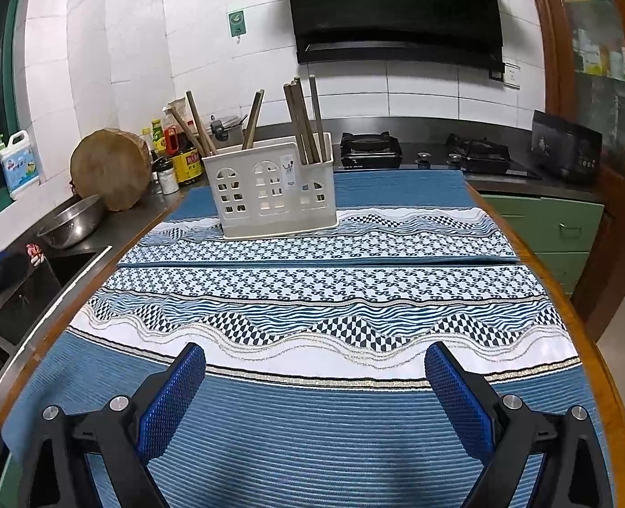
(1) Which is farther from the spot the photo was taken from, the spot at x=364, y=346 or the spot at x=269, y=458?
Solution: The spot at x=364, y=346.
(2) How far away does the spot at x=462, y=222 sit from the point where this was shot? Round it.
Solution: About 41 cm.
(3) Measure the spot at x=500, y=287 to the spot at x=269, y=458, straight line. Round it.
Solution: About 31 cm.
